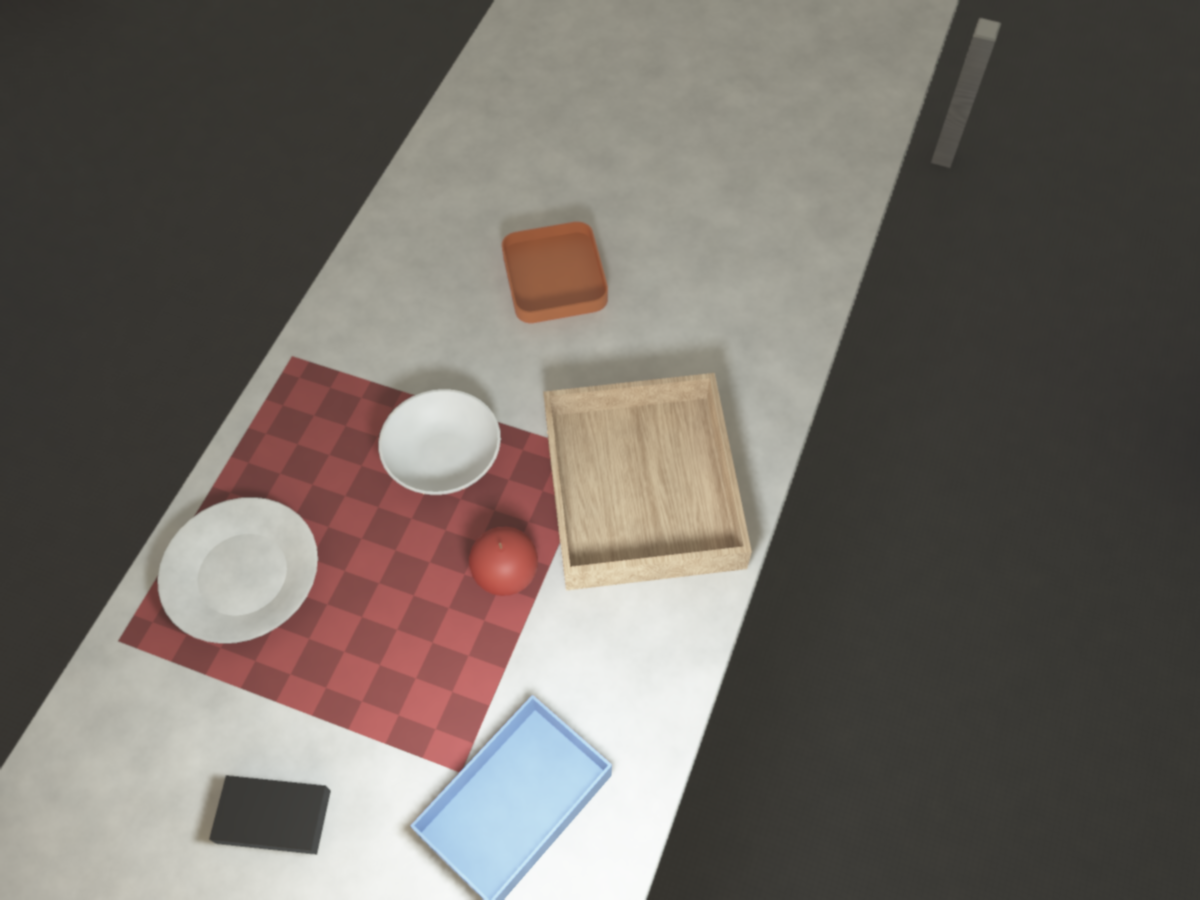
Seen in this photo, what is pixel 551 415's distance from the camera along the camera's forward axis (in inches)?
54.41

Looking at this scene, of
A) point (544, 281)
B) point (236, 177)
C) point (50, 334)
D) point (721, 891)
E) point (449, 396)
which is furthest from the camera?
point (236, 177)

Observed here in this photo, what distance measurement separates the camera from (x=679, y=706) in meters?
1.252

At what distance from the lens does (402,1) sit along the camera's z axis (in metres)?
3.097

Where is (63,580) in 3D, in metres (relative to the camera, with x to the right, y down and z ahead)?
(-1.062, 0.258, 2.263)

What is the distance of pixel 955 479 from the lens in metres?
2.350

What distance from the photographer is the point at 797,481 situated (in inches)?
92.61

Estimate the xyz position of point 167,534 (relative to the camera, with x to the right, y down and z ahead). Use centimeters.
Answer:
(-51.6, 10.1, 136.4)

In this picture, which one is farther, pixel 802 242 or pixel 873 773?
pixel 873 773

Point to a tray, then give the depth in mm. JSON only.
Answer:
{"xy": [644, 482], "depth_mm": 1387}

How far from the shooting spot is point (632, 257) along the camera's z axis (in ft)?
5.130

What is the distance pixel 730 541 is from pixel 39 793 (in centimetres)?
80.3

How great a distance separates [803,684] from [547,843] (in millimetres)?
1075

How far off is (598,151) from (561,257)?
205 mm

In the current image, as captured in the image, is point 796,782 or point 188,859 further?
point 796,782

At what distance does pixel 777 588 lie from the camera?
2.236 m

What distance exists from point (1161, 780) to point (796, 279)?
1.213 meters

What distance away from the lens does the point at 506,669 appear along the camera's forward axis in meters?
1.276
